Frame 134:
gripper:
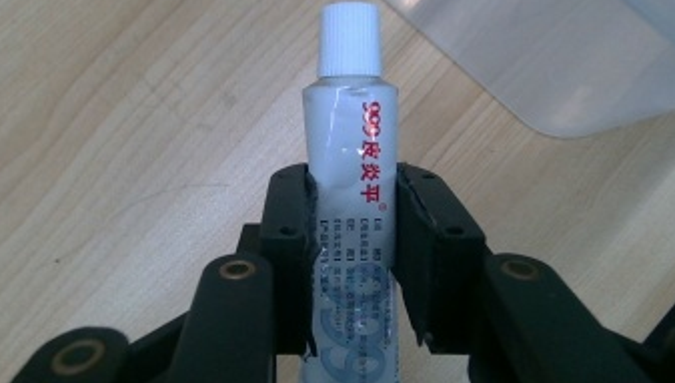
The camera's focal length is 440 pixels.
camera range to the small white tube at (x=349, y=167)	93 millimeters
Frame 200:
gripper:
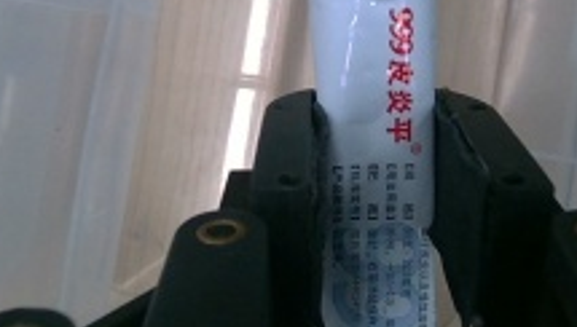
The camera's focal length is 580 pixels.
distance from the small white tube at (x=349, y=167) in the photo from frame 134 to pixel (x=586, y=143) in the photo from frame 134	145 millimeters
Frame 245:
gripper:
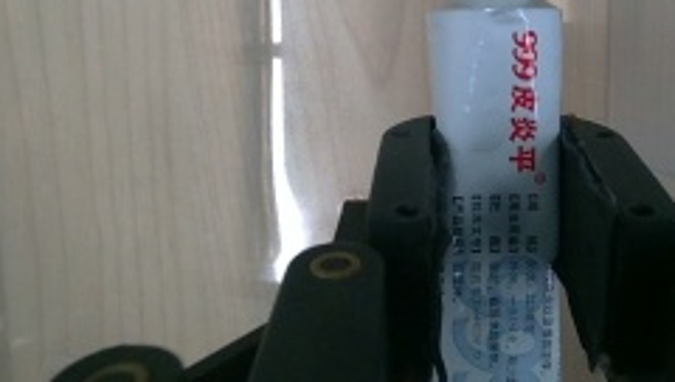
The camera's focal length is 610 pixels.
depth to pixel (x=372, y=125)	156 millimeters
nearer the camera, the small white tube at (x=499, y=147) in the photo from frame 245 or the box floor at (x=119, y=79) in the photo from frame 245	the small white tube
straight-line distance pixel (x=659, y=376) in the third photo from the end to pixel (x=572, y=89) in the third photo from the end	157 millimeters
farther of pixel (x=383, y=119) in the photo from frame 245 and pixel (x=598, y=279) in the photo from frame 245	pixel (x=383, y=119) in the photo from frame 245
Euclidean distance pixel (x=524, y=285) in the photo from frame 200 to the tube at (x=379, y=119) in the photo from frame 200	34 millimeters
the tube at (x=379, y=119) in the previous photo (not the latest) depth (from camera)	97 millimeters
